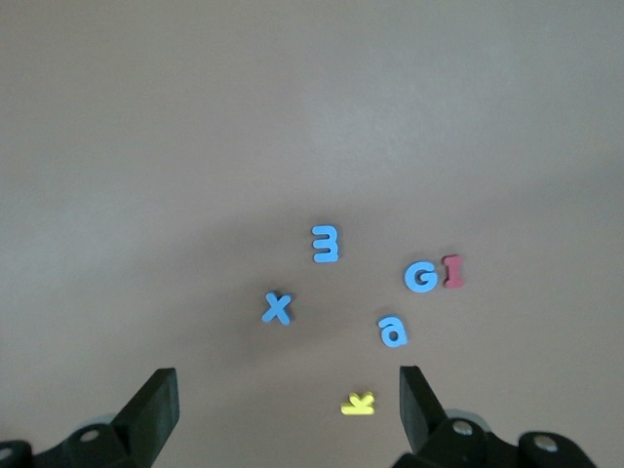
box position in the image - box not found
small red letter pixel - (452, 271)
